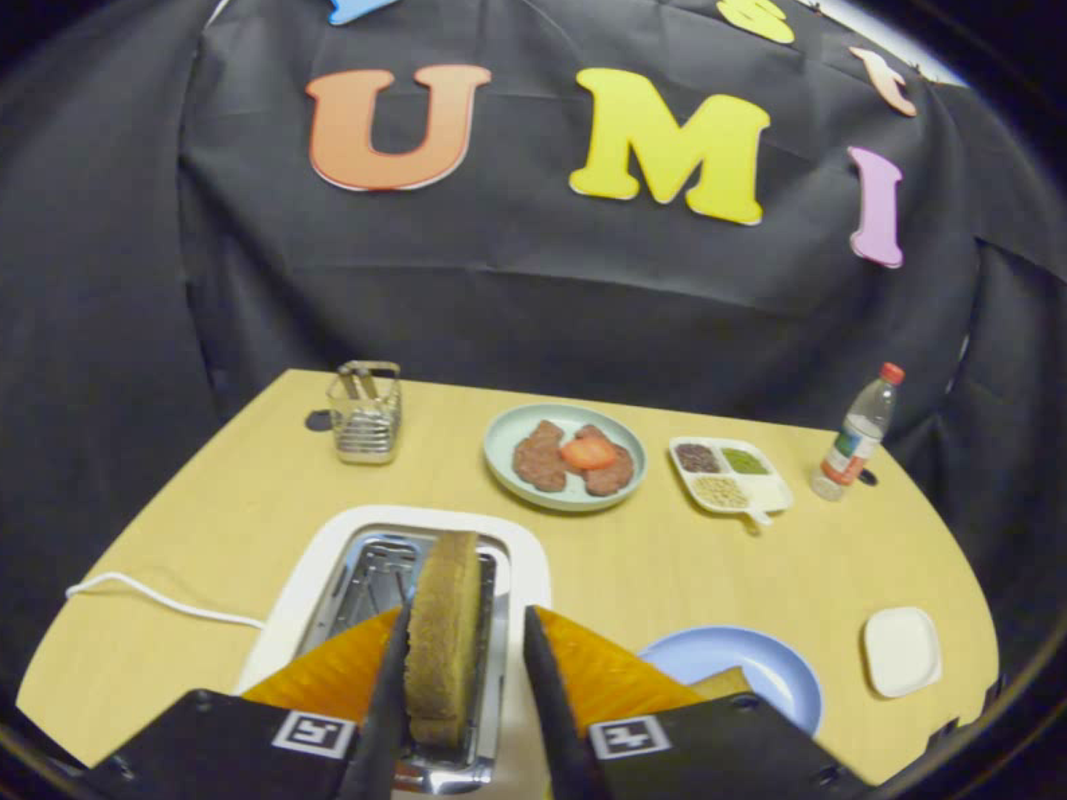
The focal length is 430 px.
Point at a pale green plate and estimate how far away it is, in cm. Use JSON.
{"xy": [505, 457], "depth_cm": 52.0}
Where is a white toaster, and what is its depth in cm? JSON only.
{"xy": [530, 564], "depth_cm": 19.5}
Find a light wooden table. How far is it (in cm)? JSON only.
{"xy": [221, 523], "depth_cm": 39.6}
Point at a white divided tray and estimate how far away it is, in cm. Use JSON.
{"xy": [774, 496], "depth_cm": 46.2}
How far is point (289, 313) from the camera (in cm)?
74.1
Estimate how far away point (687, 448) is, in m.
0.551
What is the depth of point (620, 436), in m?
0.558
